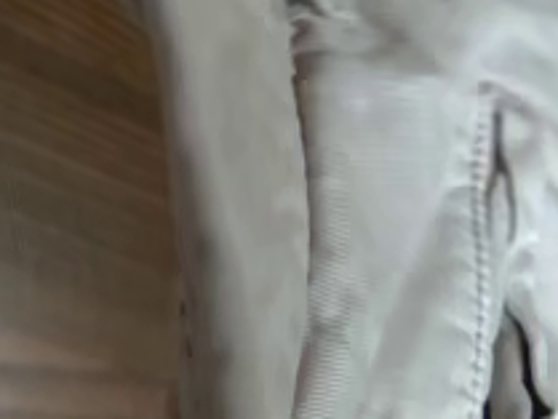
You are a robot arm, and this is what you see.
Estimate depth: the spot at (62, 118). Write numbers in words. Eleven inches.
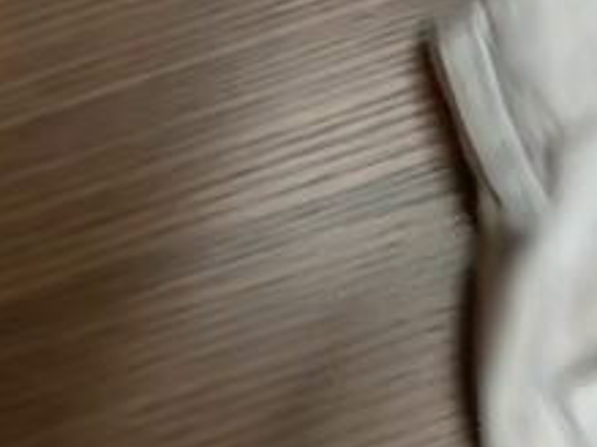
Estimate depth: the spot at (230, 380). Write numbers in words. Nine inches.
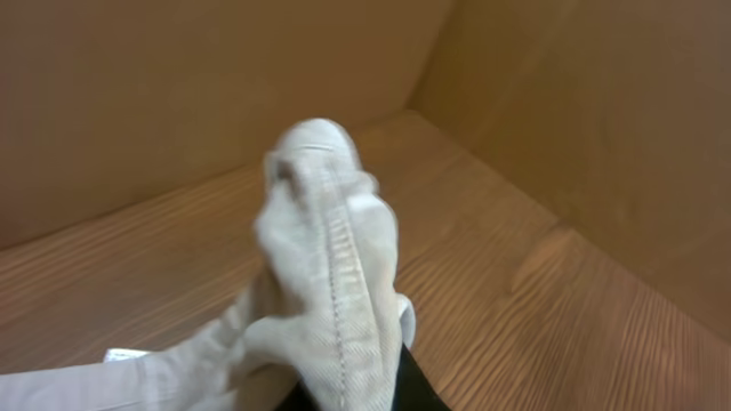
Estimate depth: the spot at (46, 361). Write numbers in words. Twelve inches.
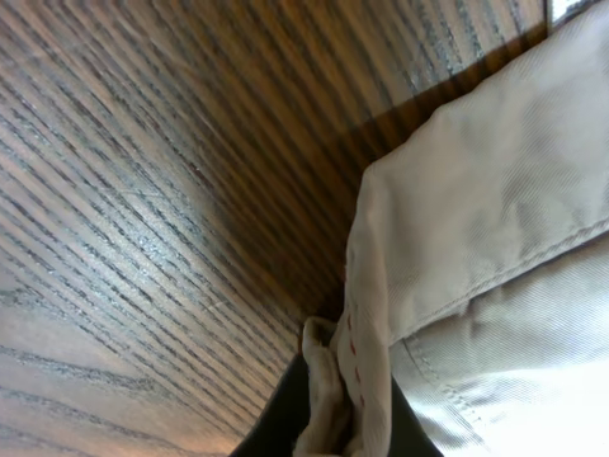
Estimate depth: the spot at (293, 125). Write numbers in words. Three inches.
